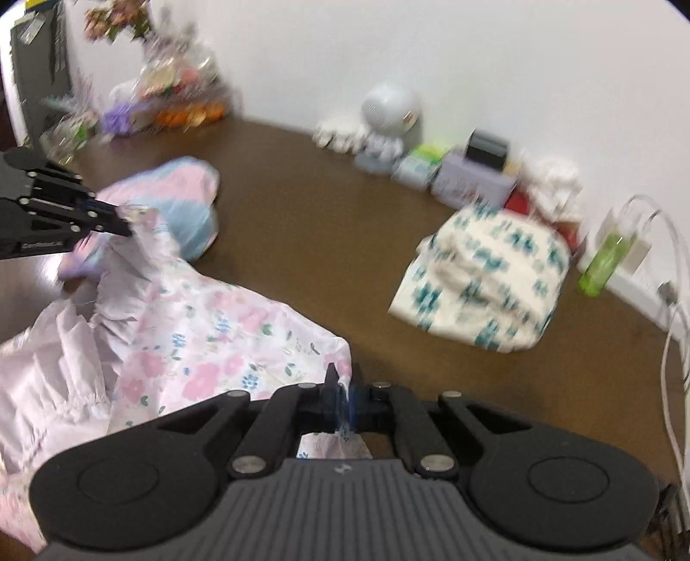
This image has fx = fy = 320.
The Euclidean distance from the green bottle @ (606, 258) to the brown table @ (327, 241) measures 331 mm.
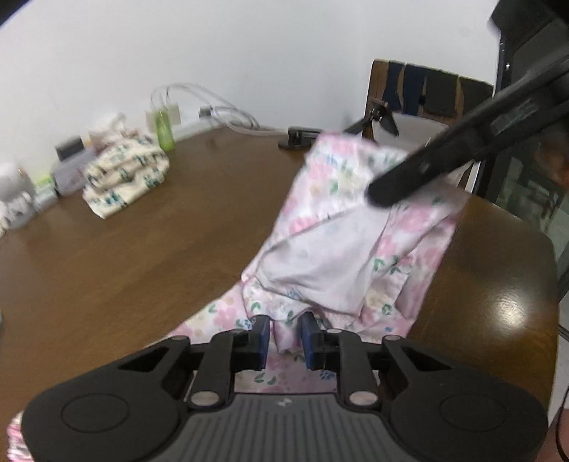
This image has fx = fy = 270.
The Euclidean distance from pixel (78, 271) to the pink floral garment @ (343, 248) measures 270 mm.
